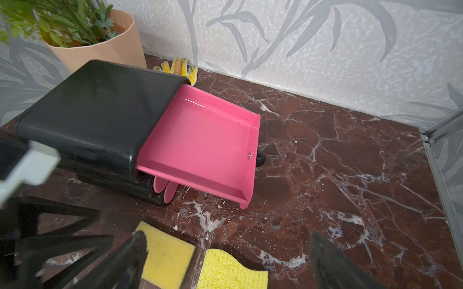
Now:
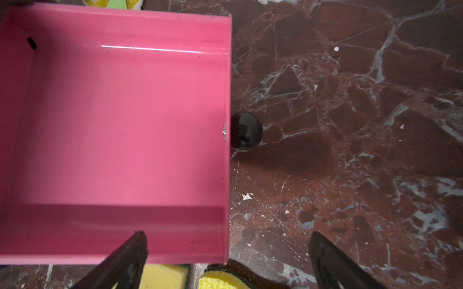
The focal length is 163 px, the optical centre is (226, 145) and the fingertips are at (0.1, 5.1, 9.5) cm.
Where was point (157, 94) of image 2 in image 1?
[215, 132]
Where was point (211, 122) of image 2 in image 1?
[242, 151]
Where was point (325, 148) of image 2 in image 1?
[288, 187]
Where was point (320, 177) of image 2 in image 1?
[284, 201]
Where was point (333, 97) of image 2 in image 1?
[293, 162]
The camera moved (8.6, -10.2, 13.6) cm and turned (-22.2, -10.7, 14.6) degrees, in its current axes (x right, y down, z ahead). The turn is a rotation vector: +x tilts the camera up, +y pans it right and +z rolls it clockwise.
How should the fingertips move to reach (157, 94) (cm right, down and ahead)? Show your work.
Same point in image 1: (215, 132)
Lens distortion: small
Corrected for the turn = (215, 132) rotated by (22.2, 10.7, -14.6) degrees = (234, 63)
Shift in x = 234 - 157 = 77 px
Pixels from centre = 234 - 226 = 8 px
Depth = (focal length · move right - pixels from centre · move ahead) / shift = (163 · 8.6 - 8 · 13.6) / 77 = (1401.8 - 108.8) / 77 = 1293 / 77 = 16.8 cm
Right of the camera ≈ -7.1 cm
Down from the camera ≈ -5.0 cm
Offset = (right, down, depth) - fingertips = (-7.1, -5.0, 16.8) - (0.1, 5.1, 9.5) = (-7.2, -10.1, 7.3) cm
Is that point where the fingertips would close? no
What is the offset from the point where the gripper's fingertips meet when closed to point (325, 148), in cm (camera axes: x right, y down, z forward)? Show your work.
Same point in image 1: (288, 187)
Lens distortion: small, but non-square pixels can throw off triangulation
Depth ≈ 20.4 cm
Right of the camera = (x - centre x) · depth / focal length = (325 - 226) · 20.4 / 163 = 12.4 cm
Down from the camera = (y - centre y) · depth / focal length = (148 - 145) · 20.4 / 163 = 0.4 cm
Offset = (right, down, depth) - fingertips = (12.4, 0.4, 20.4) - (0.1, 5.1, 9.5) = (12.3, -4.7, 10.9) cm
Is that point where the fingertips would close? no
